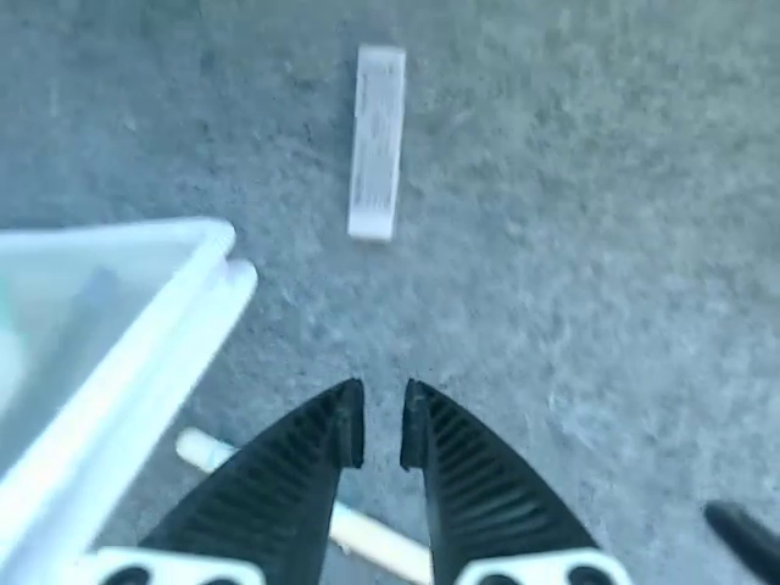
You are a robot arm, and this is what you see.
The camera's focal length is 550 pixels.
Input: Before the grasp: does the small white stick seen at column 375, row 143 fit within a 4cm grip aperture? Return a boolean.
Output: True
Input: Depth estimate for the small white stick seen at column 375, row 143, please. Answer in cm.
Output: Roughly 19.9cm.
